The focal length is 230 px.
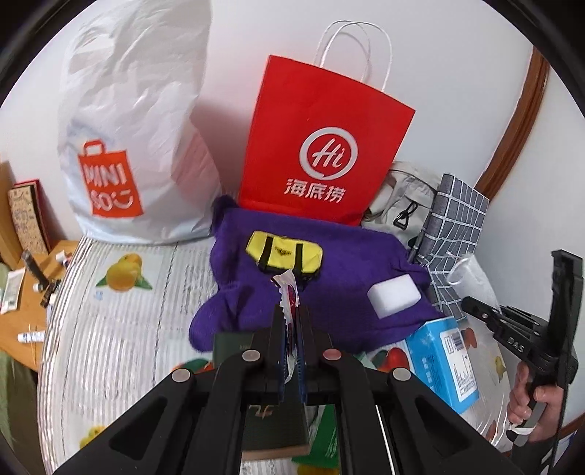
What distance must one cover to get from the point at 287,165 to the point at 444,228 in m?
0.31

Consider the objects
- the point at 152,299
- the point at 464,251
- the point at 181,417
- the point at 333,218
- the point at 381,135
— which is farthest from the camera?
the point at 464,251

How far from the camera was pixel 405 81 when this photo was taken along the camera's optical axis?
30.3cm

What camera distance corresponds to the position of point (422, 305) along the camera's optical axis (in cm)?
32.8

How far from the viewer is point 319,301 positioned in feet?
1.04

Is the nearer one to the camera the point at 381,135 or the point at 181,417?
the point at 181,417

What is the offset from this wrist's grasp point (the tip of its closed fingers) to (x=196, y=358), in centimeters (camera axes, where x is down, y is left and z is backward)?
(8.4, 10.4, -8.9)

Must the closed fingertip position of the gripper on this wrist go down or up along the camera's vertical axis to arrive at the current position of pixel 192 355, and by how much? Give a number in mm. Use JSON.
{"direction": "down", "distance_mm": 81}

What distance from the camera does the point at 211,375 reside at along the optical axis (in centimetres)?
6.8

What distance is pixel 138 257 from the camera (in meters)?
0.27

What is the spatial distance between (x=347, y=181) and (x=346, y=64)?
0.742 feet

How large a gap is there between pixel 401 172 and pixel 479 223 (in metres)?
0.30

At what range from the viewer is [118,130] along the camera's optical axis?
0.464 feet

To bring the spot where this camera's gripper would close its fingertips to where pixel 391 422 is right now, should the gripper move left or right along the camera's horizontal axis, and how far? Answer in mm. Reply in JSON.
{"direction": "right", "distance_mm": 32}

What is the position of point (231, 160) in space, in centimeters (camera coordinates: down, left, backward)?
(-17.3, 10.7, -38.5)

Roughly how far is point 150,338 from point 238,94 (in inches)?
15.18

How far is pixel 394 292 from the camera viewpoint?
32.1cm

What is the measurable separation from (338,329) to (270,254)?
0.14 metres

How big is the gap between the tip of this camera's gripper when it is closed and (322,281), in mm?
218

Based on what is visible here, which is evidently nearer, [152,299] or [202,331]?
[202,331]

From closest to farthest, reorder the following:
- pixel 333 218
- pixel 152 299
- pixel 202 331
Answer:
pixel 202 331 → pixel 152 299 → pixel 333 218

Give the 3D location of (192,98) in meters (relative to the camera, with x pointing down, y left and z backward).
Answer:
(-0.149, 0.093, -0.162)

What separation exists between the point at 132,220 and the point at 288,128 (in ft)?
0.75

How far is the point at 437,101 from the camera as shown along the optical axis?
333 mm

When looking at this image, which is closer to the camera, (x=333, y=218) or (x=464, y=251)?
(x=333, y=218)

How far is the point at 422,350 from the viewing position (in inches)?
10.65

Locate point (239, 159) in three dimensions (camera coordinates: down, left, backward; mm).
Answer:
(-176, 91, -385)
